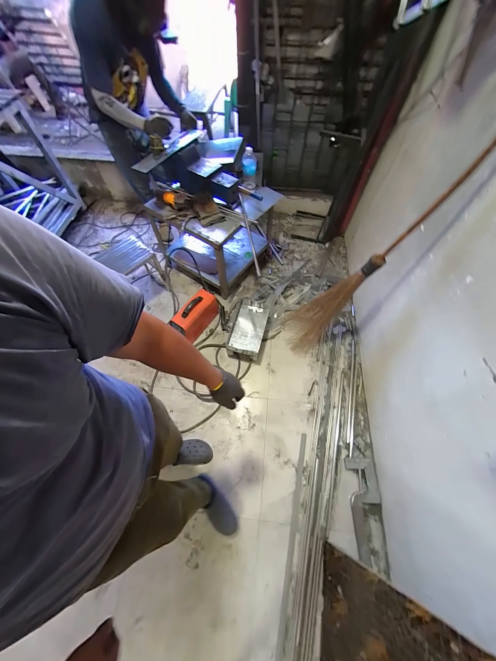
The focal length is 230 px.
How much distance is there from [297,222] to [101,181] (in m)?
1.81

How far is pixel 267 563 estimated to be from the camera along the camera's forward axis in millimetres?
1085

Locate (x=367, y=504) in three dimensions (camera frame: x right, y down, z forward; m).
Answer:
(0.612, 0.890, 1.199)

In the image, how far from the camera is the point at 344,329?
1660 millimetres

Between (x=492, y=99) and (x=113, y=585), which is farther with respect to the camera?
(x=113, y=585)

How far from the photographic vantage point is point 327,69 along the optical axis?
1.31 meters

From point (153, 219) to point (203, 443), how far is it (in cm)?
187.9

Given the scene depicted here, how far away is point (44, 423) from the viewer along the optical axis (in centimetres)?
21.6

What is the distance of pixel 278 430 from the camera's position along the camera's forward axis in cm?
138.6

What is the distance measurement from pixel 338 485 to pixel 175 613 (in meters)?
0.91

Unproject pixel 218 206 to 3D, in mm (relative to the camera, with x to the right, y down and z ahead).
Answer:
(-181, -770, 1455)

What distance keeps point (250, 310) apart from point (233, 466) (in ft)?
3.21

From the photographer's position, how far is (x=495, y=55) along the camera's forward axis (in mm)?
698

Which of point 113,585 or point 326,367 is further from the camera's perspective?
point 326,367

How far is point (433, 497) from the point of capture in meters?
1.02

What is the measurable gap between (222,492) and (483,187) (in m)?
1.64

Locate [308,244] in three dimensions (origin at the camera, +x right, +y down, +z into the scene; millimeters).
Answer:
(515, -738, 2016)

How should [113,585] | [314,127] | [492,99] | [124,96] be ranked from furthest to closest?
[314,127] > [124,96] > [113,585] > [492,99]

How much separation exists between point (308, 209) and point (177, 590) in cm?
261.9

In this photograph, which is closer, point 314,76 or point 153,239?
point 314,76

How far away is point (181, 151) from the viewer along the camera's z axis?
1.27 m

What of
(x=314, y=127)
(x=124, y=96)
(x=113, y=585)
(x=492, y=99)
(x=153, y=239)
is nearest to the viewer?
(x=492, y=99)

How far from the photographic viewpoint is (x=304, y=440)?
135.0 centimetres
